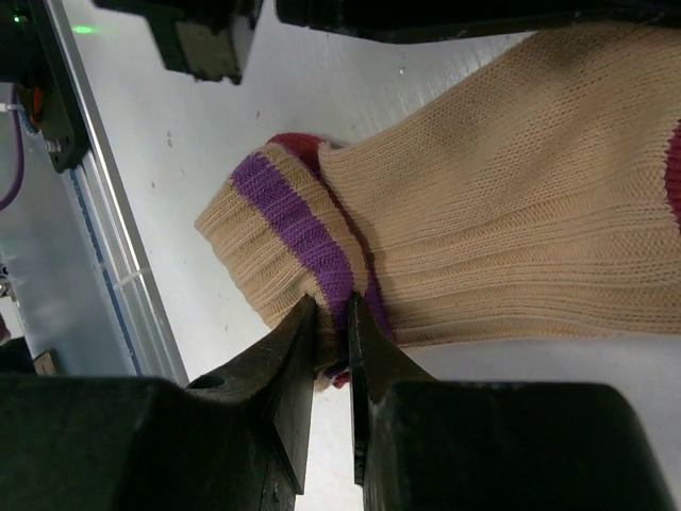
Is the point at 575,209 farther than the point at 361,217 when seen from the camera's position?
No

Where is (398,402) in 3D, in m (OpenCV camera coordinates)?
(0.004, 0.012, 0.033)

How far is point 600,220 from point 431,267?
0.05 metres

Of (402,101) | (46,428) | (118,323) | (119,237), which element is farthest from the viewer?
(118,323)

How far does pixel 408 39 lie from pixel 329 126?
0.300 feet

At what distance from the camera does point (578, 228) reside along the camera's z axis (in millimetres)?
106

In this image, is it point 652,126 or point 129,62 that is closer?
point 652,126

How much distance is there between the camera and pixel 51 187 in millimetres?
397

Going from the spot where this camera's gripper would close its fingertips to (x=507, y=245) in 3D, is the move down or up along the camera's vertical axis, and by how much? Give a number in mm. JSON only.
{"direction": "up", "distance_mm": 21}

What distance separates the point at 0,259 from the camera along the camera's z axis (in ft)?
2.12

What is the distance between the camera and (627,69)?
9.1 centimetres

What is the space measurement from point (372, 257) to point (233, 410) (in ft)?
0.35

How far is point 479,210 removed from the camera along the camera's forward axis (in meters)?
0.12

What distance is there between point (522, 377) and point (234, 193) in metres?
0.11

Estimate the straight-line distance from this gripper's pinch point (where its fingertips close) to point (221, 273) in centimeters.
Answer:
10.8

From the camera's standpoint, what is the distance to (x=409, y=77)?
0.13 m

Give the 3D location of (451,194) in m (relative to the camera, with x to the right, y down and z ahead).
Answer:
(0.031, -0.018, 0.125)

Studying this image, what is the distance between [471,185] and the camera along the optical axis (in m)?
0.12

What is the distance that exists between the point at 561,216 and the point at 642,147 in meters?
0.02

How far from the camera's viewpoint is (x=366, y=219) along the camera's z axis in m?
0.15

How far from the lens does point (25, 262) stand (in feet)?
1.80

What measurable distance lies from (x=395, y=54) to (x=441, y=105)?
0.03m

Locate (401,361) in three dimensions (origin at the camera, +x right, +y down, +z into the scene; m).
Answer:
(0.011, 0.023, 0.088)

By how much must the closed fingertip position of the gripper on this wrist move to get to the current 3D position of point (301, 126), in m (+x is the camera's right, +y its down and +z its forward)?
(-0.014, -0.069, 0.019)

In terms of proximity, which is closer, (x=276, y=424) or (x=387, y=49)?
(x=276, y=424)

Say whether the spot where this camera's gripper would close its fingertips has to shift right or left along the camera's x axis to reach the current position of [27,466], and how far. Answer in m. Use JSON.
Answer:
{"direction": "left", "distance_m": 0.018}

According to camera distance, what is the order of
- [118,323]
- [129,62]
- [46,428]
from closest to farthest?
[46,428] < [129,62] < [118,323]
